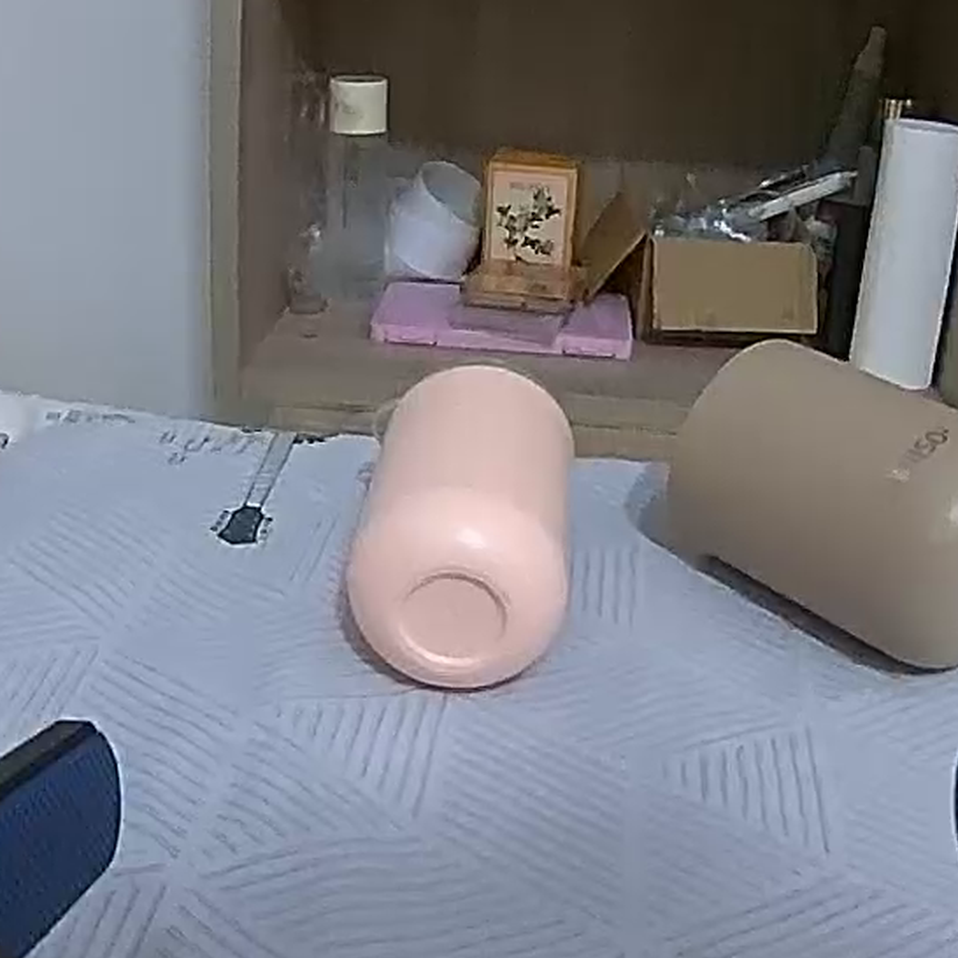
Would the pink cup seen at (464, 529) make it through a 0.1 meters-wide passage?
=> yep
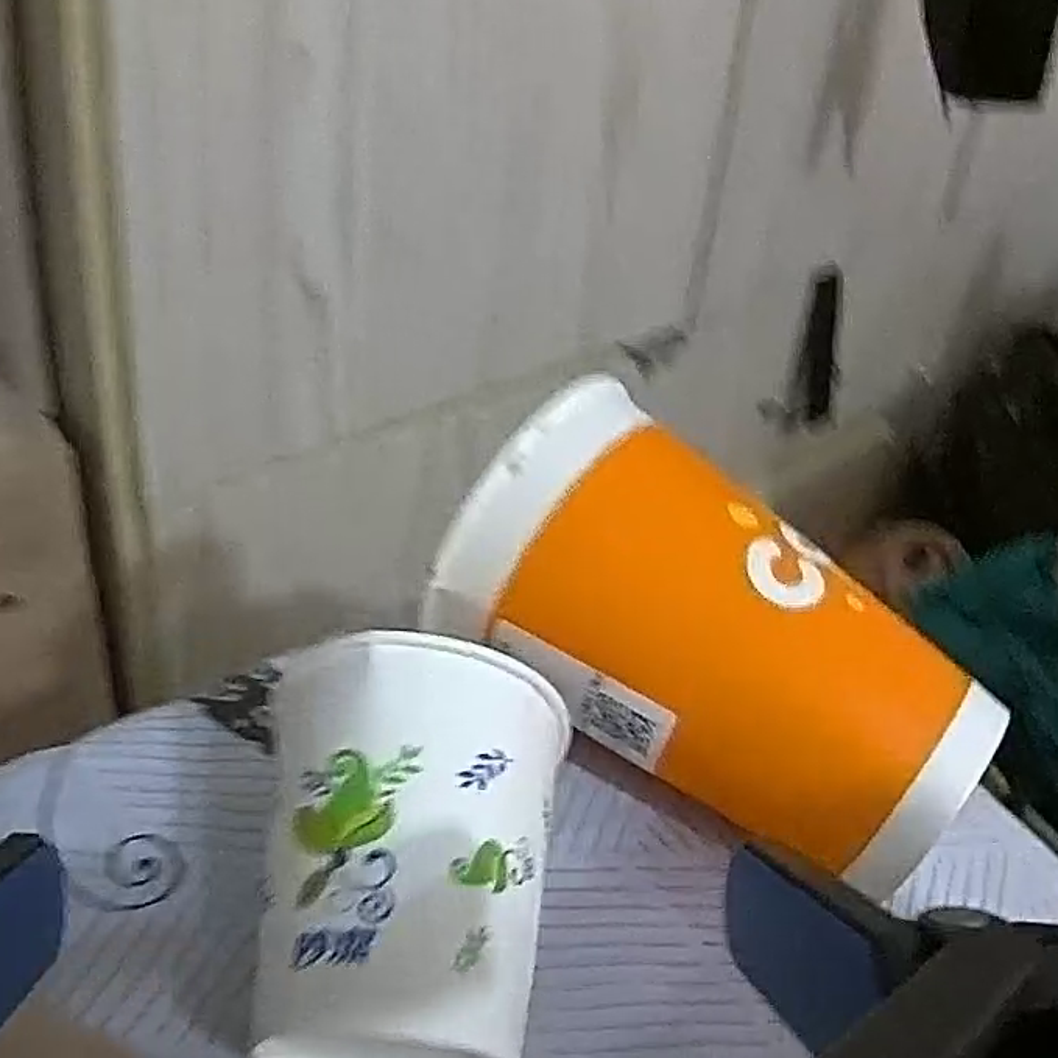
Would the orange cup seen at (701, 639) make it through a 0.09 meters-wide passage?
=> yep
